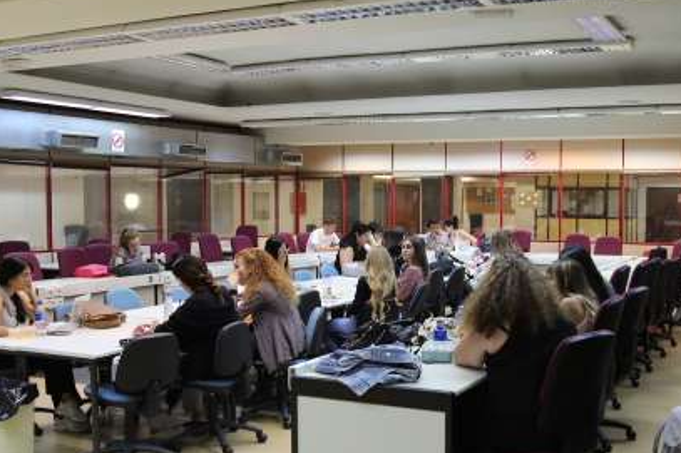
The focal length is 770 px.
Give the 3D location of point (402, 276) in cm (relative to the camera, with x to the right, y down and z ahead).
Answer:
(53, 42, 649)

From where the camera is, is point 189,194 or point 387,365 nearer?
point 387,365

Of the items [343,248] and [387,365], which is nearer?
[387,365]

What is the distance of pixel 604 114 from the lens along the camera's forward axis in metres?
10.7

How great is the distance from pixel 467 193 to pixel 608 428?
9674 millimetres

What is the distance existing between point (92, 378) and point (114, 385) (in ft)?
0.54

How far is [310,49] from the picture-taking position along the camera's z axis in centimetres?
817

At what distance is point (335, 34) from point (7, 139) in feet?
20.3

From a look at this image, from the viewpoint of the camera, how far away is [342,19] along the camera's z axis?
519 cm

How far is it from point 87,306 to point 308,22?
2472 millimetres

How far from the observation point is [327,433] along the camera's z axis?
11.5 ft

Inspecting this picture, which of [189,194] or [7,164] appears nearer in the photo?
[7,164]

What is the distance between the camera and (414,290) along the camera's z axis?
6403mm

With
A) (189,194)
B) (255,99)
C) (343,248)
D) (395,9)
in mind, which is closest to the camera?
(395,9)

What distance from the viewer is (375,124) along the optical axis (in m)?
13.7

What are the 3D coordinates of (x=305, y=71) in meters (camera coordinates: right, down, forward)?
(-0.37, -1.71, 8.63)

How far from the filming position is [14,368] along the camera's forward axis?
17.9 feet

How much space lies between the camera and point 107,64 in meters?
9.51

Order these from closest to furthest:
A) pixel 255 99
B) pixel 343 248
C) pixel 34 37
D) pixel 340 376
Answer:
pixel 340 376
pixel 34 37
pixel 343 248
pixel 255 99

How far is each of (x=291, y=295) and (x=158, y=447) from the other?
1.31 meters

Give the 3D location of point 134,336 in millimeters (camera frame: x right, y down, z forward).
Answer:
(-1250, 683, 4926)

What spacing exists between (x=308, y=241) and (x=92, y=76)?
14.3 ft

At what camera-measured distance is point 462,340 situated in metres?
3.62
